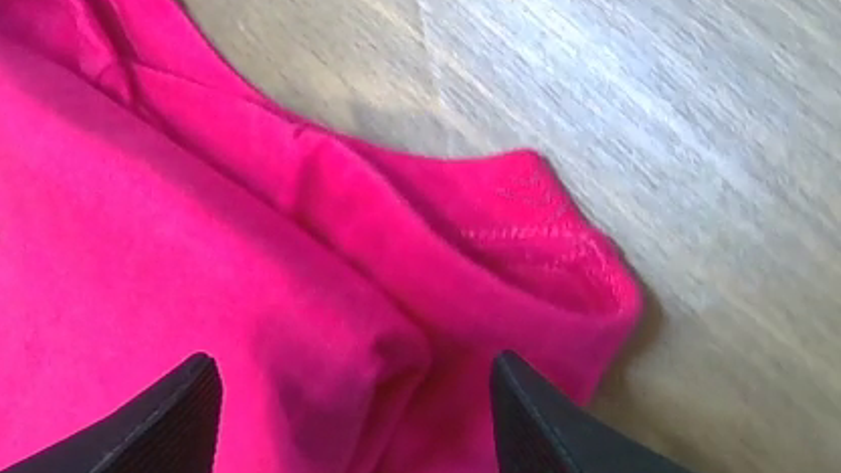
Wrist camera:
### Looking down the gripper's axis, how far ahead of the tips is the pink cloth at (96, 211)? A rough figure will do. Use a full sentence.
Only counting the approach direction, the pink cloth is forward of the fingertip plane by 6 cm.

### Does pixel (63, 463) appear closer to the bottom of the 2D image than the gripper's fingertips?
Yes.

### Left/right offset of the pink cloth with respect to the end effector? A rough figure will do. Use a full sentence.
The TCP must translate sideways to align with the pink cloth, by 7 cm left.

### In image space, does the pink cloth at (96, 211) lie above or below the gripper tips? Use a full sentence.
The pink cloth at (96, 211) appears above the gripper tips in the photo.

